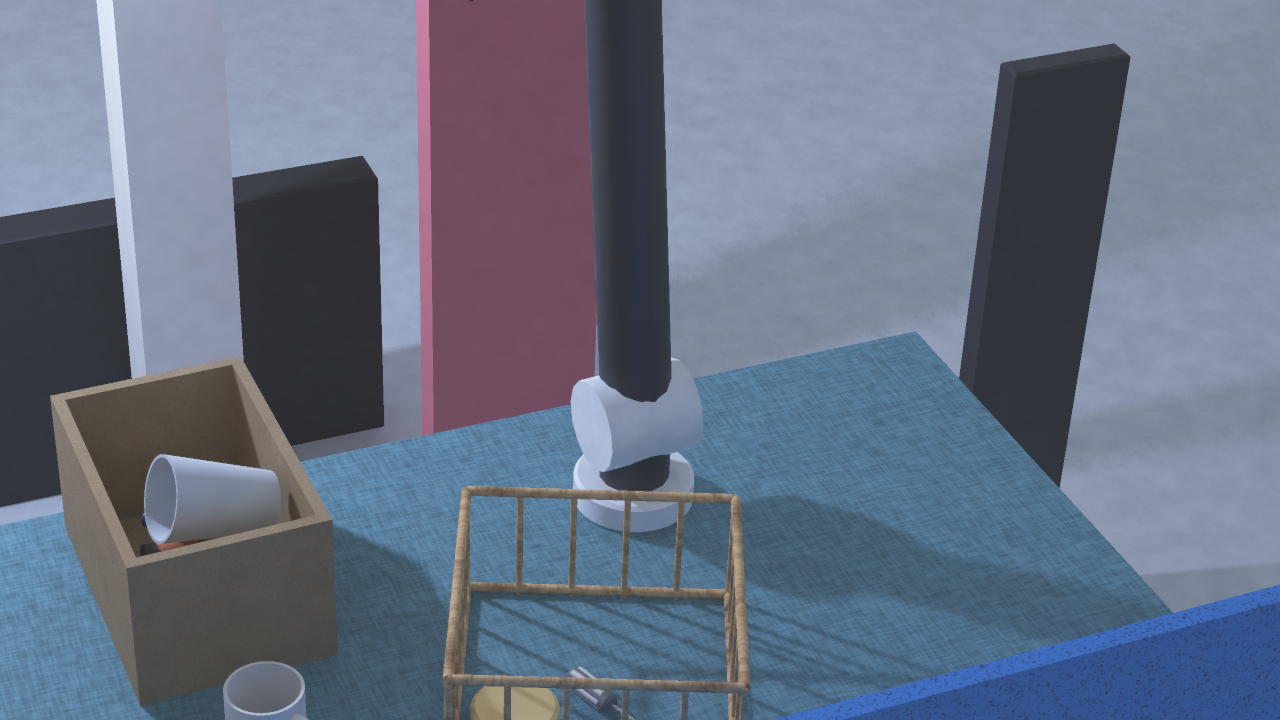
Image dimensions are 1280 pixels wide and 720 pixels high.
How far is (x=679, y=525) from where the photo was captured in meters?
2.511

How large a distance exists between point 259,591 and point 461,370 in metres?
1.344

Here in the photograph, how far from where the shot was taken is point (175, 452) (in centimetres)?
261.8

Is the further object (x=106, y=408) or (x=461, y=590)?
(x=106, y=408)

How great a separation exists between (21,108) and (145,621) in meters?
2.977

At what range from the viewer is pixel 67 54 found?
17.444 ft

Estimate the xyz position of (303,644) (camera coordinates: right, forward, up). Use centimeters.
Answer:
(-33.1, 244.8, -28.0)

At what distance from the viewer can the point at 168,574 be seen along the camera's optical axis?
91.78 inches

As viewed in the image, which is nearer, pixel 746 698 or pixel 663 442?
pixel 746 698

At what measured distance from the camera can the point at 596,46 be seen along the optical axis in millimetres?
2430

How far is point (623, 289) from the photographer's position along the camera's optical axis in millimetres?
2537

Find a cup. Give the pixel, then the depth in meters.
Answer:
[207, 499], 2.397 meters

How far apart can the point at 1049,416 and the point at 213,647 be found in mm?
1661

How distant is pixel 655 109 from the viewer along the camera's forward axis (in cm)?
246.3

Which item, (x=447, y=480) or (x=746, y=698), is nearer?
(x=746, y=698)

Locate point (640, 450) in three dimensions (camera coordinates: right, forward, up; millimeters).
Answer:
(1, 2607, -95)

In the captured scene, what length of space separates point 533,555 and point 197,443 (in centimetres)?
37.4

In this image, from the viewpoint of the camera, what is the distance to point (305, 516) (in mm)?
2425
